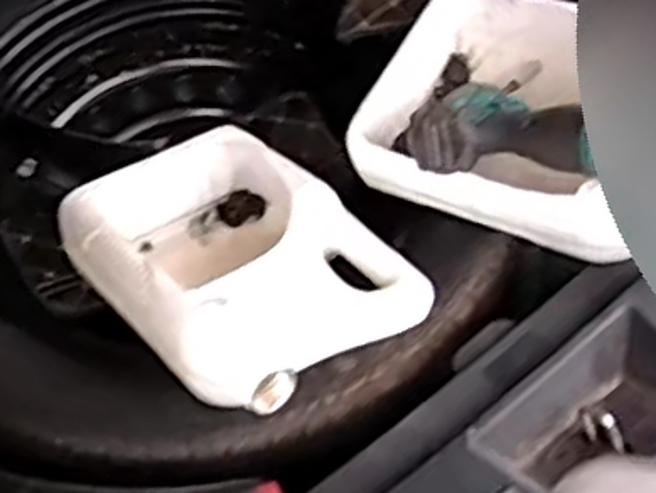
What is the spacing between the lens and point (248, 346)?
74.3cm

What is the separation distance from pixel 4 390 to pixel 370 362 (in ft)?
1.026

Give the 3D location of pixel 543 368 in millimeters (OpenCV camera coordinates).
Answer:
(163, 93, 744)

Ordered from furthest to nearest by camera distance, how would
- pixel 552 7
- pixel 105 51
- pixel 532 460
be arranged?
pixel 105 51
pixel 552 7
pixel 532 460

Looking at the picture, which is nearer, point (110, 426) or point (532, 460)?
point (532, 460)

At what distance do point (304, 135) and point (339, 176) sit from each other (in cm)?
7.3

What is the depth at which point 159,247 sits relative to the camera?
3.144 ft

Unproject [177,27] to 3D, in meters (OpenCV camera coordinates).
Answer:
(-0.170, -0.247, 1.110)

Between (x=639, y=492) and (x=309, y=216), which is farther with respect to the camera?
(x=309, y=216)

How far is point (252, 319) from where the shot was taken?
75.2cm

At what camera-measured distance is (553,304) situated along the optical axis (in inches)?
32.33

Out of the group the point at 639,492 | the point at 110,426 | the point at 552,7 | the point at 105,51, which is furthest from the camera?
the point at 105,51

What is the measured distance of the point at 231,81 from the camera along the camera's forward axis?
1.166 m

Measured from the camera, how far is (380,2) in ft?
3.253

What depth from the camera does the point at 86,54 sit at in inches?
42.62

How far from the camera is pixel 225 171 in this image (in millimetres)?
985

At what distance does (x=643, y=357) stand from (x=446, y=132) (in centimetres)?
23.3

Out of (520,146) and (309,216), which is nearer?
(520,146)

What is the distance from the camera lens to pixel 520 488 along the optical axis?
68.2 cm

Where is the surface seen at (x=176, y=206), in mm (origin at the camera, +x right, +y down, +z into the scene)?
(-154, -40, 991)

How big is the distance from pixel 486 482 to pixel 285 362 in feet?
0.569

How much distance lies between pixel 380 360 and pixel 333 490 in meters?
0.140

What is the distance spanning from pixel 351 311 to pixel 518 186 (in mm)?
168
